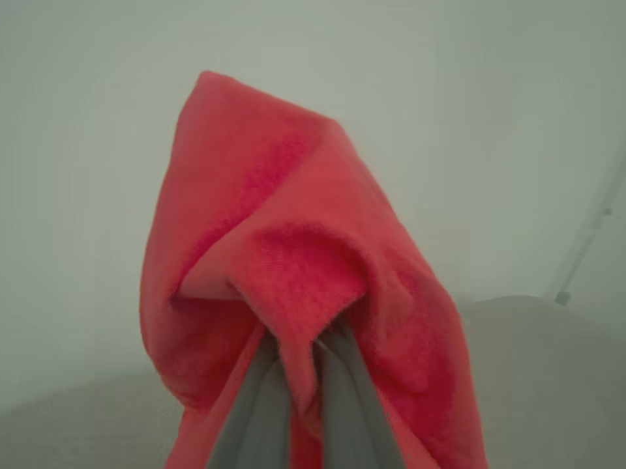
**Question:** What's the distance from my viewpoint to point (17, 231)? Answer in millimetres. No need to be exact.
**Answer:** About 344 millimetres.

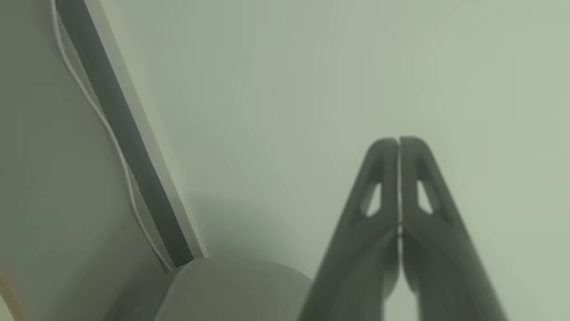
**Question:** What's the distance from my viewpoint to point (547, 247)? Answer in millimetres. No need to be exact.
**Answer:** About 794 millimetres.

